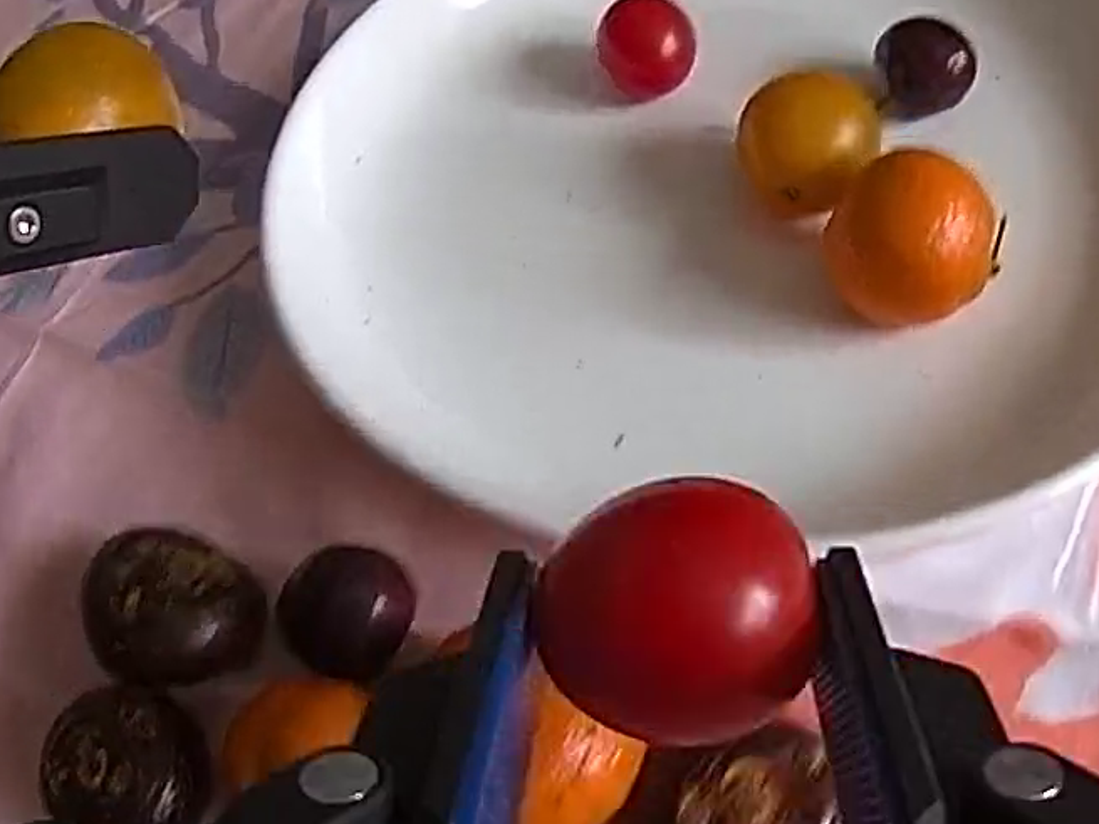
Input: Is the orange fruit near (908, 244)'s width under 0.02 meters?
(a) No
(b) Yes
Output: a
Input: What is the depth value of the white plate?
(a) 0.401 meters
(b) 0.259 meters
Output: b
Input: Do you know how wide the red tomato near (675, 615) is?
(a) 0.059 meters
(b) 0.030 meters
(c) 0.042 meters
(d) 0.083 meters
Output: b
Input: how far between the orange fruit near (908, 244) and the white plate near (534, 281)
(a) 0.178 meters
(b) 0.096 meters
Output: b
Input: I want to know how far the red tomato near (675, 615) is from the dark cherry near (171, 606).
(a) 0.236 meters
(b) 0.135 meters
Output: b
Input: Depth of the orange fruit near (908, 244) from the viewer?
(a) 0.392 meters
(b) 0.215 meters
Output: b
